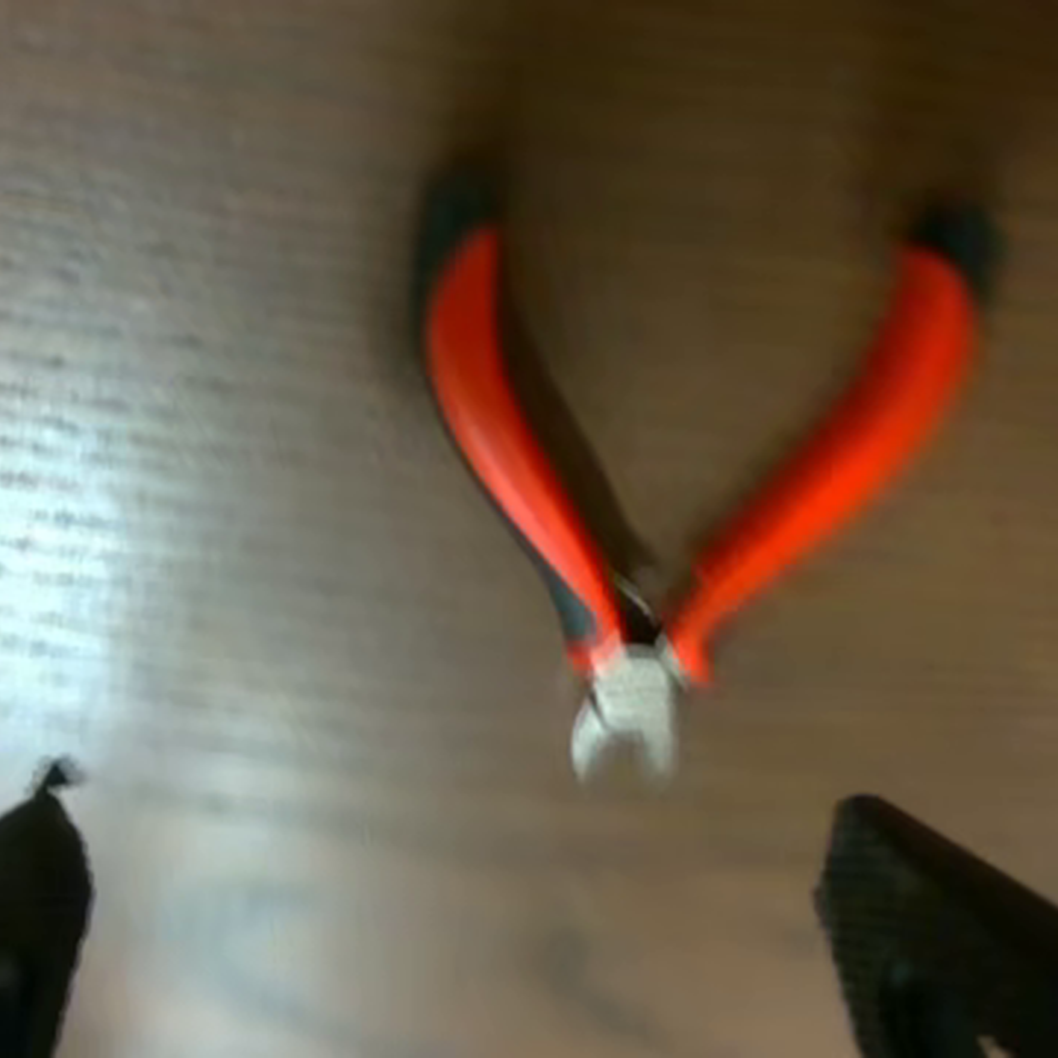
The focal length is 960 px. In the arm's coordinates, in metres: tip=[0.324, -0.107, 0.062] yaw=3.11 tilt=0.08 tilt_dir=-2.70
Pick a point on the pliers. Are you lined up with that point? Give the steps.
Pliers: at (636, 650)
Spot straight below the gripper: (416, 568)
Gap right in the picture ≈ 0.039 m
Gap up in the picture ≈ -0.016 m
Picture right, in the arm's axes = (cos(yaw), sin(yaw)) = (cos(3.11), sin(3.11)) = (-1.000, 0.032)
Picture up, in the arm's axes = (-sin(yaw), cos(yaw)) = (-0.032, -1.000)
Move = gap right × picture right + gap up × picture up = 0.039 × (-1.000, 0.032) + (-0.016) × (-0.032, -1.000) = (-0.038, 0.017) m
Goal = tip + move = (0.324, -0.107) + (-0.038, 0.017) = (0.286, -0.090) m
Length of the move = √((-0.038)² + 0.017²) = 0.042 m
Lined up (within 0.02 m)? 0.042 ≥ 0.02, so no
